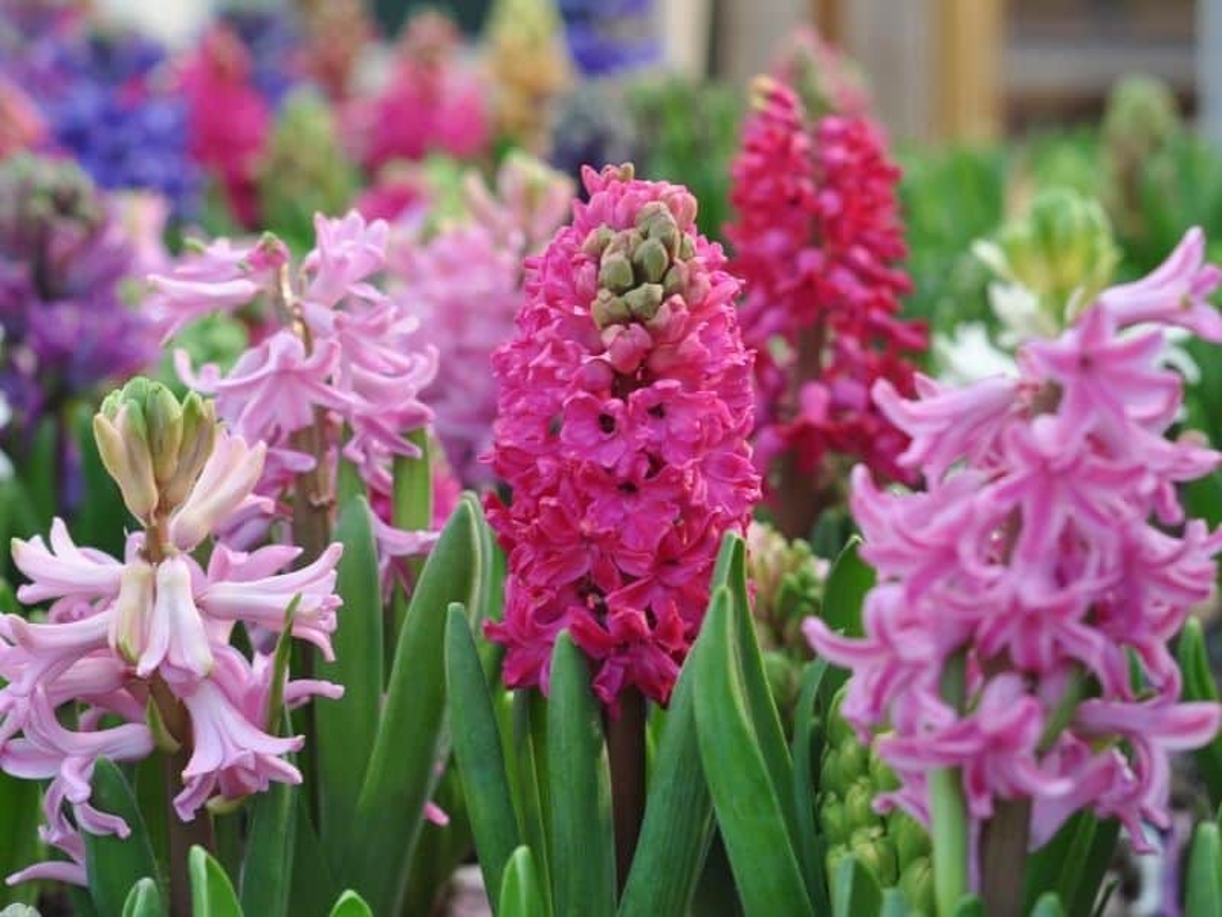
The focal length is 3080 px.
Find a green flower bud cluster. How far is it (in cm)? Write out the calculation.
Position in the image: (782, 605)
Endpoints: (775, 529), (788, 722)
Size in pixels = √((788 − 775)² + (722 − 529)²) = 193 px
True size ≈ 5.5 cm
Distance from the camera = focal length × true size ÷ size in pixels = 3080 × 5.5 ÷ 193 = 87.8 cm
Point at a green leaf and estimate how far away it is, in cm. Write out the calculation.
Position in the image: (356, 679)
Endpoints: (335, 853), (362, 499)
Size in pixels = √((362 − 335)² + (853 − 499)²) = 355 px
True size ≈ 9.2 cm
Distance from the camera = focal length × true size ÷ size in pixels = 3080 × 9.2 ÷ 355 = 79.8 cm
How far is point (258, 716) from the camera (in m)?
0.740
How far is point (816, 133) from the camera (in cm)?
100.9
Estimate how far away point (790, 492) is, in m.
1.005
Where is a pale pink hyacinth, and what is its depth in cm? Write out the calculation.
Position in the image: (312, 361)
Endpoints: (251, 245), (413, 554)
Size in pixels = √((413 − 251)² + (554 − 245)²) = 349 px
True size ≈ 9.3 cm
Distance from the camera = focal length × true size ÷ size in pixels = 3080 × 9.3 ÷ 349 = 82.1 cm
